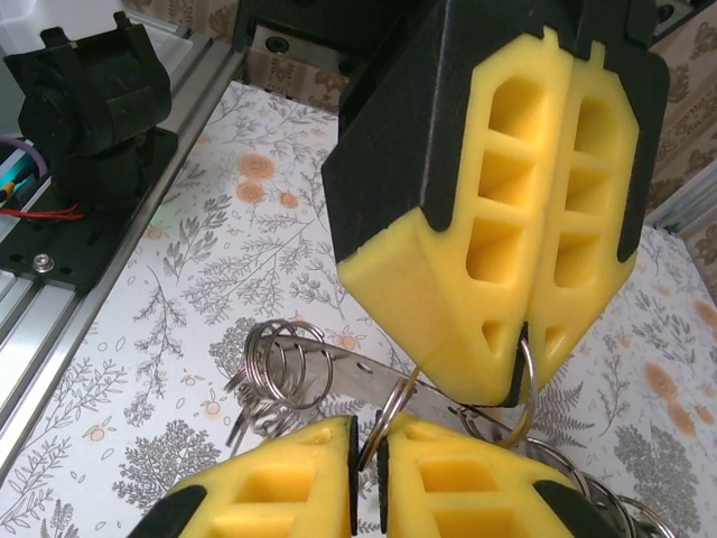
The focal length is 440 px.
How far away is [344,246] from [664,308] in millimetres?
609

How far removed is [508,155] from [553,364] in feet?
0.13

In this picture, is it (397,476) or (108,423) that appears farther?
(108,423)

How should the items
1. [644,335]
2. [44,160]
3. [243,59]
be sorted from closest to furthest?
[44,160] < [644,335] < [243,59]

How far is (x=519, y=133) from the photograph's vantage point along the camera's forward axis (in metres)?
0.07

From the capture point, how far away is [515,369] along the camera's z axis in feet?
0.25

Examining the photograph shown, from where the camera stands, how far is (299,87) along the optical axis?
625 mm

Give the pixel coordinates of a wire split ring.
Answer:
[390,418]

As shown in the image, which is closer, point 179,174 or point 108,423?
point 108,423

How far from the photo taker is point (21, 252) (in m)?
0.33

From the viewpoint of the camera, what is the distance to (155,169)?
0.41 meters

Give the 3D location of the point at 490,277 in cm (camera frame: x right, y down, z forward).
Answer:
(2.3, 0.2, 7.8)

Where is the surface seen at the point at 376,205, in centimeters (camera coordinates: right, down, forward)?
(0.3, -1.1, 7.9)

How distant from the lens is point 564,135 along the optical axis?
0.07 metres

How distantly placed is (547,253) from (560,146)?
0.02 meters

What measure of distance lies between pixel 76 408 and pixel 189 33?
50.4cm

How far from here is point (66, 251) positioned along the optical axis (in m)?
0.34

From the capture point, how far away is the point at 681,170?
26.80 inches
